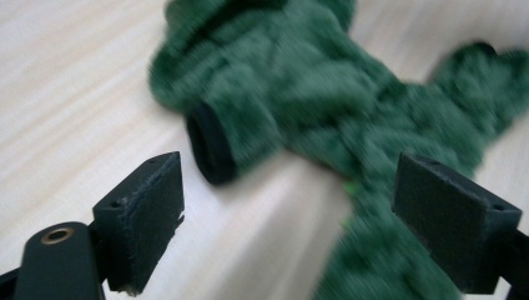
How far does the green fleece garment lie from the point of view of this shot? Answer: Along the camera's viewing axis, the green fleece garment is 16.3 cm out.
